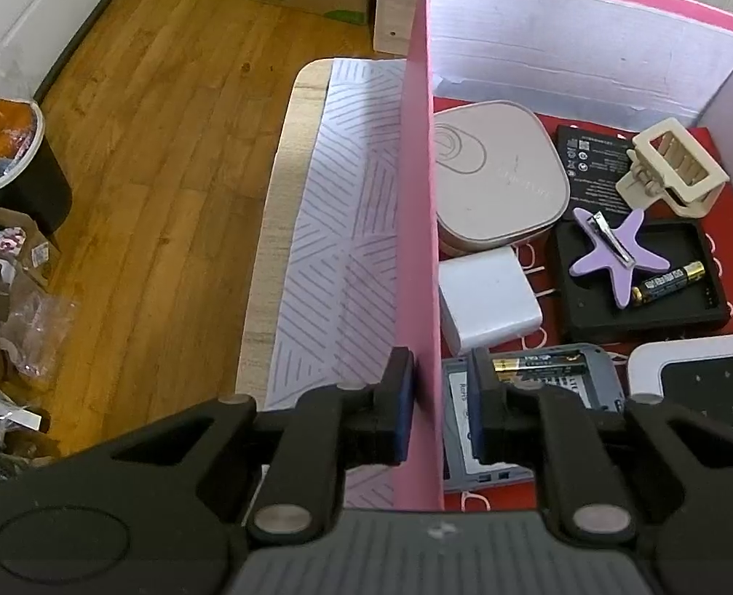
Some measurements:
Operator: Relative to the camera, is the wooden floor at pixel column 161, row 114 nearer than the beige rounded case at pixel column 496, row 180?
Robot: no
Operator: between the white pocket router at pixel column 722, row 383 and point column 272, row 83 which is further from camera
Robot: point column 272, row 83
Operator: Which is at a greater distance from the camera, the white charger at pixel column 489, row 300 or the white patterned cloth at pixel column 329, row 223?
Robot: the white patterned cloth
